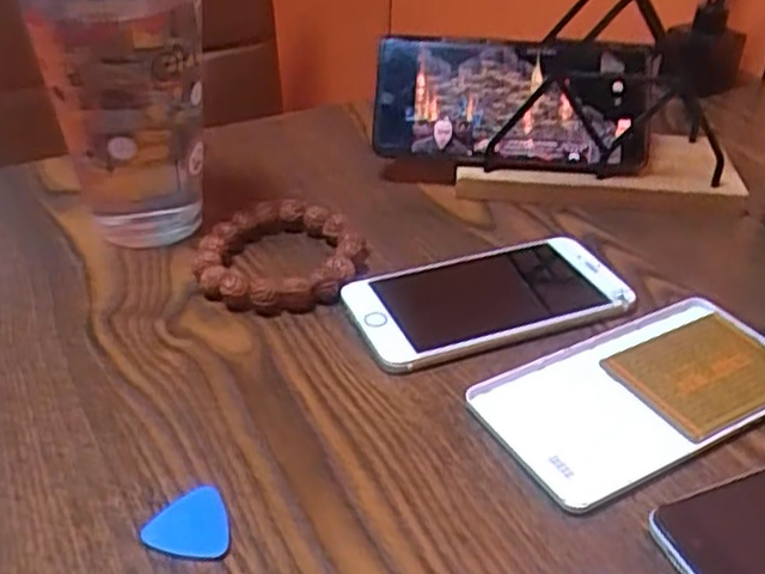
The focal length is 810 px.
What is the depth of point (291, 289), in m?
0.41
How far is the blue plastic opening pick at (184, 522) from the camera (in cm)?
28.4
